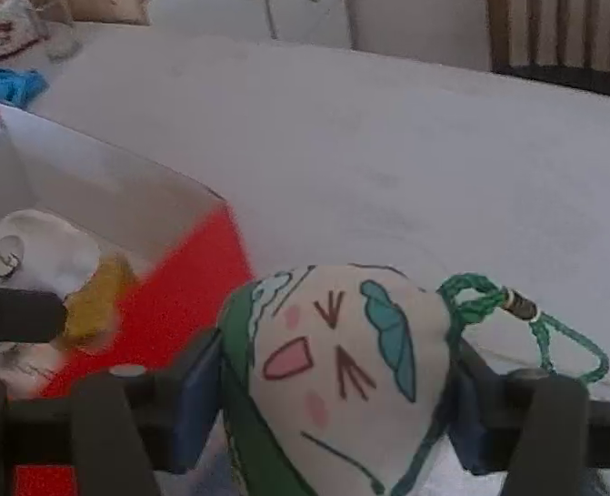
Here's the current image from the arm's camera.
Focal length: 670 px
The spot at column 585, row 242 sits 445 millimeters from the camera.
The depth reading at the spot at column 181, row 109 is 640 millimeters.
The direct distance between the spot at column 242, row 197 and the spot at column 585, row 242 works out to 264 millimeters.
